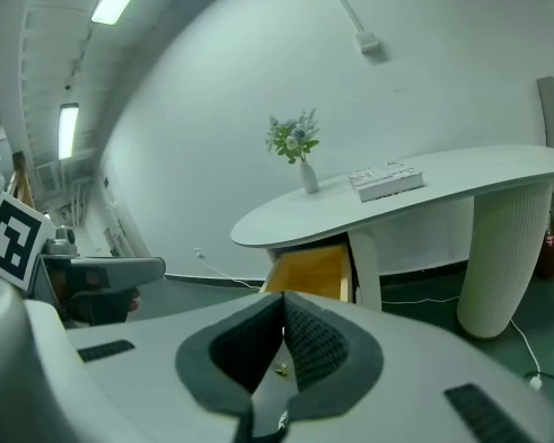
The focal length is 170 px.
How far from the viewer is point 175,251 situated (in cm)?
178.9

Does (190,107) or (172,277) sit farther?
(172,277)

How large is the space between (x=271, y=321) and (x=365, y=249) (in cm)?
46.1

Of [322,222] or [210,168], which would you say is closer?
[322,222]

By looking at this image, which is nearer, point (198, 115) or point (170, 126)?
point (198, 115)

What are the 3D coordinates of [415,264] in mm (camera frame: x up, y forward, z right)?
(-262, 813, 801)

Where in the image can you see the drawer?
(314, 271)

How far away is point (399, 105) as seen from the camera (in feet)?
1.826

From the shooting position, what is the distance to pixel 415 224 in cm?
73.4

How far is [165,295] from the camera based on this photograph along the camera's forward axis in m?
1.837

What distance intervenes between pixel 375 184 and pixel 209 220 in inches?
48.40

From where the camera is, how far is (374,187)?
1.181 ft

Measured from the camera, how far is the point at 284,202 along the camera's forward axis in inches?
27.04

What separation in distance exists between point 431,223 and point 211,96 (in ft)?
4.829

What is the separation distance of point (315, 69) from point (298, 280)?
93.6 cm

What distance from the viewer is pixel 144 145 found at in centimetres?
133.3

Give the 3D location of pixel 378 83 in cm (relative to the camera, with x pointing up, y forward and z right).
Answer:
(61.2, 55.3, 45.4)

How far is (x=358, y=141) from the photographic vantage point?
70.3 cm
